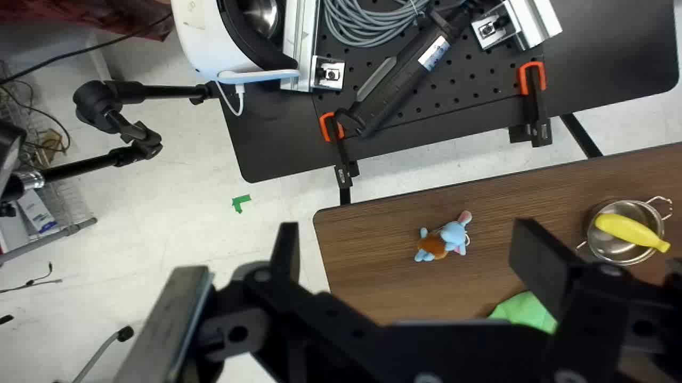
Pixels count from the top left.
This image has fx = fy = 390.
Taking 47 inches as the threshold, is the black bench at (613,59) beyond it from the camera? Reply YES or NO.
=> NO.
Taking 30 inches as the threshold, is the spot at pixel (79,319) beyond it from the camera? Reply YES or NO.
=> YES.
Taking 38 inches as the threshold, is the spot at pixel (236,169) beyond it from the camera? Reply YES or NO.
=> YES.
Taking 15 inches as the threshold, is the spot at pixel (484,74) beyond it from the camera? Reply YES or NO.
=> YES.
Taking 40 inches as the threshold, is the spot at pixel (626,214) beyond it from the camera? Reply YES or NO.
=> NO.
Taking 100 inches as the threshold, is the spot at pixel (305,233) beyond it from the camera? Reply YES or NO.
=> NO.
